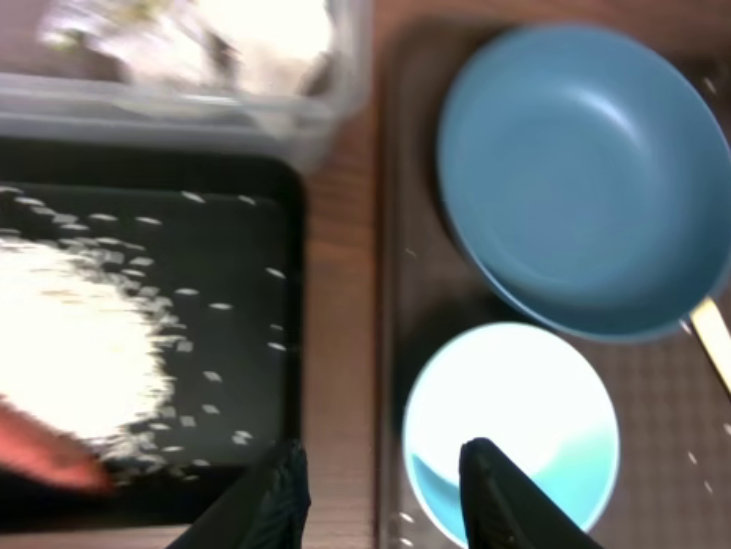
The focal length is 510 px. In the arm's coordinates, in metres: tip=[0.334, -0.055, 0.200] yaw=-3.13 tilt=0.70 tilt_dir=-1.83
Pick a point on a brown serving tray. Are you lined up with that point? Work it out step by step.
Brown serving tray: at (684, 518)
Spot straight below the gripper: (299, 419)
Error right in the image ≈ 0.248 m
Error up in the image ≈ -0.064 m
Image right, in the arm's axes = (cos(yaw), sin(yaw)) = (cos(-3.13), sin(-3.13)) = (-1.000, -0.012)
Image up, in the arm's axes = (-sin(yaw), cos(yaw)) = (0.012, -1.000)
Move = error right × image right + error up × image up = 0.248 × (-1.000, -0.012) + (-0.064) × (0.012, -1.000) = (-0.249, 0.061) m
New position = tip + move = (0.334, -0.055) + (-0.249, 0.061) = (0.085, 0.006) m
Distance to move = √((-0.249)² + 0.061²) = 0.256 m
Lined up (within 0.02 m)? 0.256 ≥ 0.02, so no
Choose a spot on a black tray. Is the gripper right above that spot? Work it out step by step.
Black tray: at (227, 238)
Spot straight below the gripper: (299, 419)
Error right in the image ≈ -0.047 m
Error up in the image ≈ 0.104 m
Image right, in the arm's axes = (cos(yaw), sin(yaw)) = (cos(-3.13), sin(-3.13)) = (-1.000, -0.012)
Image up, in the arm's axes = (-sin(yaw), cos(yaw)) = (0.012, -1.000)
Move = error right × image right + error up × image up = -0.047 × (-1.000, -0.012) + 0.104 × (0.012, -1.000) = (0.048, -0.103) m
New position = tip + move = (0.334, -0.055) + (0.048, -0.103) = (0.382, -0.158) m
Distance to move = √(0.048² + (-0.103)²) = 0.114 m
Lined up (within 0.02 m)? 0.114 ≥ 0.02, so no
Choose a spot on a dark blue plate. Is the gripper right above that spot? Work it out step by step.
Dark blue plate: at (590, 178)
Spot straight below the gripper: (299, 419)
Error right in the image ≈ 0.197 m
Error up in the image ≈ 0.164 m
Image right, in the arm's axes = (cos(yaw), sin(yaw)) = (cos(-3.13), sin(-3.13)) = (-1.000, -0.012)
Image up, in the arm's axes = (-sin(yaw), cos(yaw)) = (0.012, -1.000)
Move = error right × image right + error up × image up = 0.197 × (-1.000, -0.012) + 0.164 × (0.012, -1.000) = (-0.195, -0.166) m
New position = tip + move = (0.334, -0.055) + (-0.195, -0.166) = (0.139, -0.221) m
Distance to move = √((-0.195)² + (-0.166)²) = 0.256 m
Lined up (within 0.02 m)? 0.256 ≥ 0.02, so no
